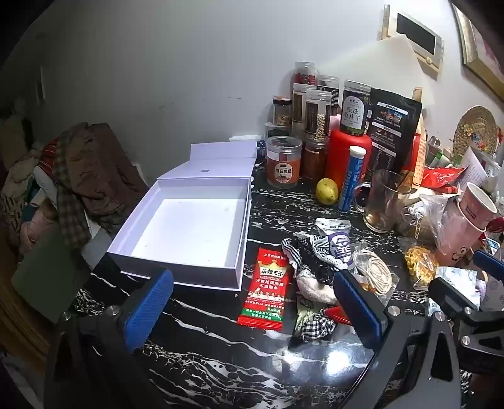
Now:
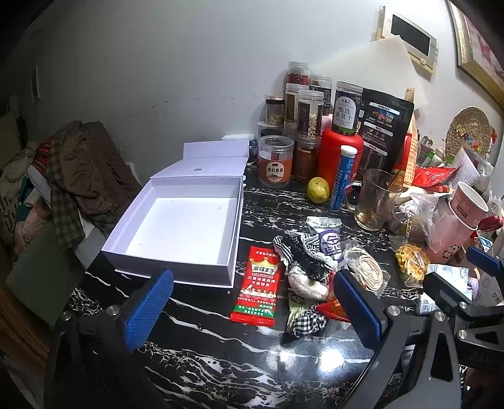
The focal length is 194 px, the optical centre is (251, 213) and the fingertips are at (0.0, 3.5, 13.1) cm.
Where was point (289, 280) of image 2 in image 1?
[298, 283]
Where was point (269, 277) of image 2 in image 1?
[277, 279]
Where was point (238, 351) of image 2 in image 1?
[244, 355]
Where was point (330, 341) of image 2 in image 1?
[338, 346]
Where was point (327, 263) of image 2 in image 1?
[337, 266]
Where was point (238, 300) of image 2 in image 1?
[245, 304]
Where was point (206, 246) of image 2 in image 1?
[213, 248]
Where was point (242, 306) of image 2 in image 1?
[250, 310]
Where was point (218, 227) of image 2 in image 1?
[225, 229]
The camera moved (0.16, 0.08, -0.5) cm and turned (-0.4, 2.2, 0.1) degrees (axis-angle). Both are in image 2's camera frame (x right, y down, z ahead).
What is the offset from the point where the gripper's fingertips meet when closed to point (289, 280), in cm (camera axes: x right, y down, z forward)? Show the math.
Same point in image 1: (298, 283)
Lens distortion: small
Without the rotation = (298, 283) rotated by (0.4, -2.2, -0.1) degrees = (290, 281)
Shift in x = 290 − 289 = 1 px, too small to triangulate
Depth by eye ≈ 23.5 cm
Right of the camera ≈ 4.9 cm
Down from the camera ≈ 8.6 cm
From the fingertips = (right, down, depth) − fingertips = (4.9, 8.6, 23.5) − (0.0, 3.5, 13.1) = (4.9, 5.1, 10.4) cm
Between the fingers? no
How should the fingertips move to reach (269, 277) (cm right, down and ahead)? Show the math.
Same point in image 1: (277, 279)
Lens distortion: small
Without the rotation = (277, 279) rotated by (0.4, -2.2, -0.1) degrees = (270, 277)
Shift in x = 270 − 269 = 1 px, too small to triangulate
Depth by eye ≈ 27.7 cm
Right of the camera ≈ 2.7 cm
Down from the camera ≈ 9.5 cm
From the fingertips = (right, down, depth) − fingertips = (2.7, 9.5, 27.7) − (0.0, 3.5, 13.1) = (2.7, 6.0, 14.6) cm
Between the fingers? no
